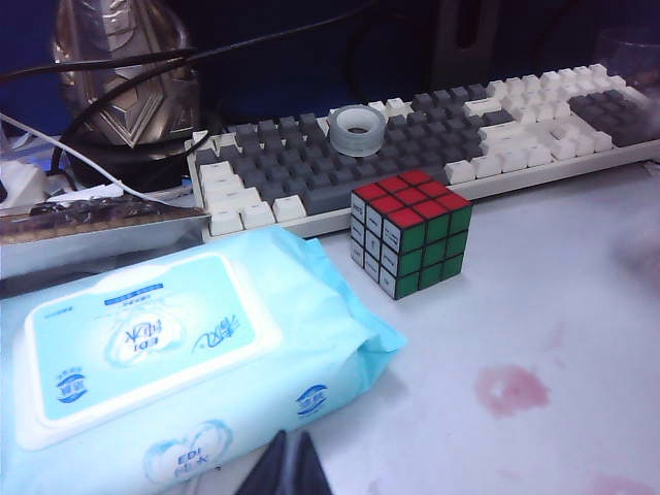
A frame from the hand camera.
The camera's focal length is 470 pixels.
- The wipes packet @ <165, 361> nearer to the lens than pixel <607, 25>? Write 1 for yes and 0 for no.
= 1
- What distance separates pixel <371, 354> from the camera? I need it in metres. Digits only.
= 0.227
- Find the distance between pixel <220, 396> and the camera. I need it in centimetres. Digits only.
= 19.2
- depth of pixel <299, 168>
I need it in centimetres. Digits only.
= 37.9
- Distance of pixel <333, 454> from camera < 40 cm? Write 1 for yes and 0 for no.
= 1
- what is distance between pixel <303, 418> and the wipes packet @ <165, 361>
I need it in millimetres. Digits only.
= 66
